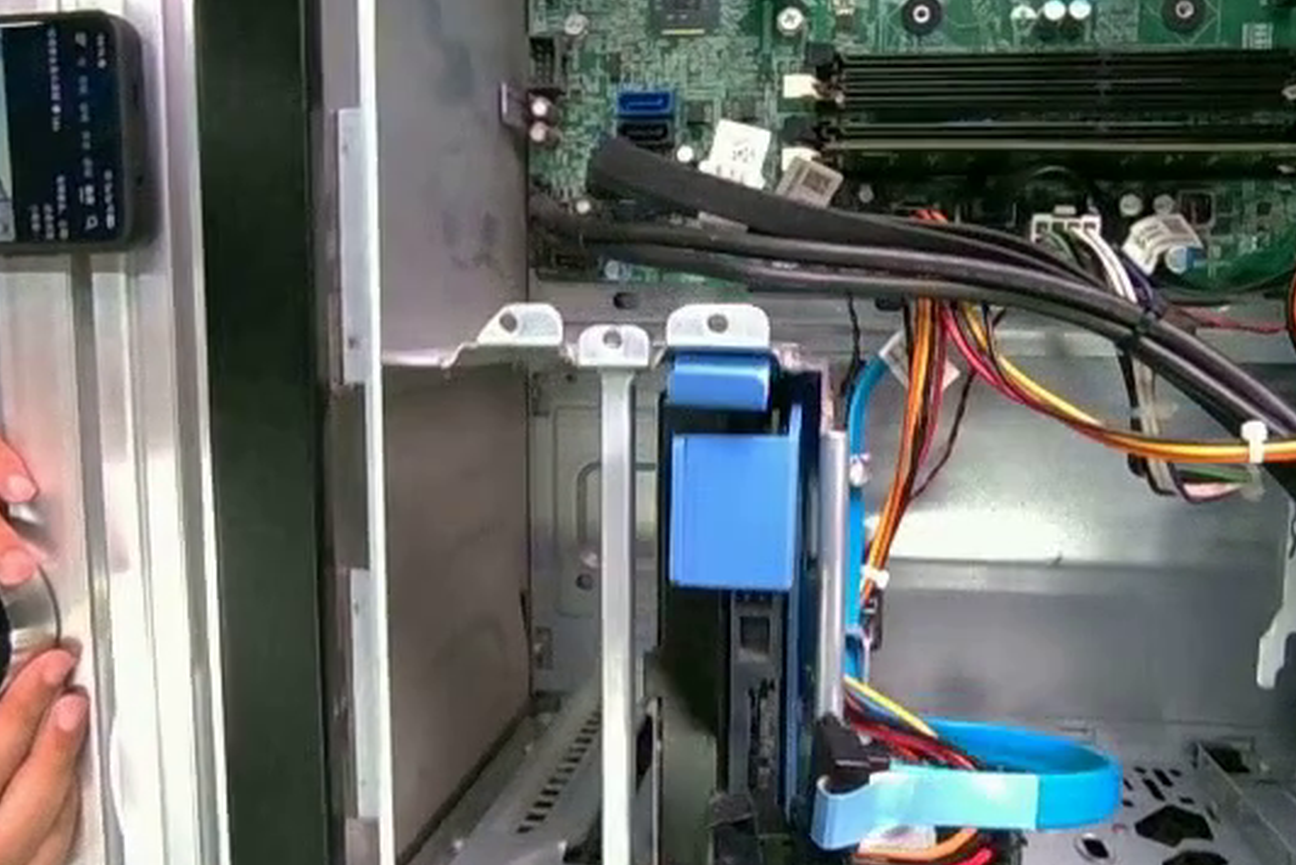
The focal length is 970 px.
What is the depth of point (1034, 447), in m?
0.31
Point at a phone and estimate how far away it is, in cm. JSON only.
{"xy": [40, 130], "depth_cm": 32.7}
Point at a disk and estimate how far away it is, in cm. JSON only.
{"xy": [751, 646], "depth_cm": 17.2}
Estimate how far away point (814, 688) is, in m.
0.17
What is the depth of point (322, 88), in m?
0.15
